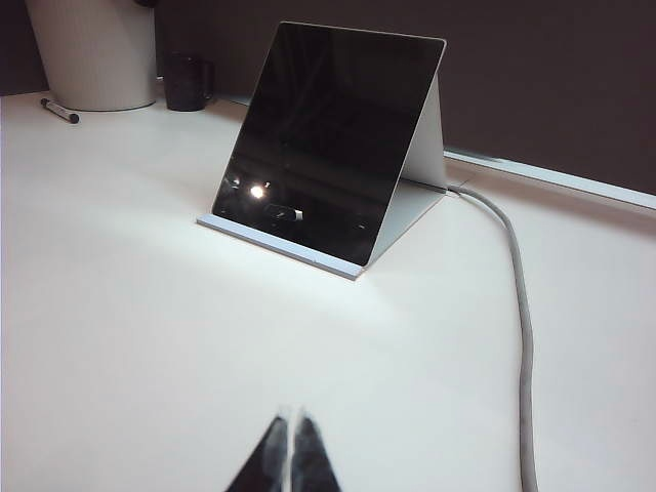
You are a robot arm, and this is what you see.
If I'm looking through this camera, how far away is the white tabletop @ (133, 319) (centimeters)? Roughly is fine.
Around 36 centimeters.

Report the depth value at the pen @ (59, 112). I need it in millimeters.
797 millimeters or so.

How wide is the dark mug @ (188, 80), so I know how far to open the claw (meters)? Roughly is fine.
roughly 0.09 meters

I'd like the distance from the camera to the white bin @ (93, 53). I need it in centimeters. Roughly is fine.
Somewhere near 79 centimeters.

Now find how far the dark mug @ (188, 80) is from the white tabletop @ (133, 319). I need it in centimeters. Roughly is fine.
That's roughly 65 centimeters.

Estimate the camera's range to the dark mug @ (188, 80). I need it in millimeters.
The camera is 882 millimeters from the dark mug @ (188, 80).

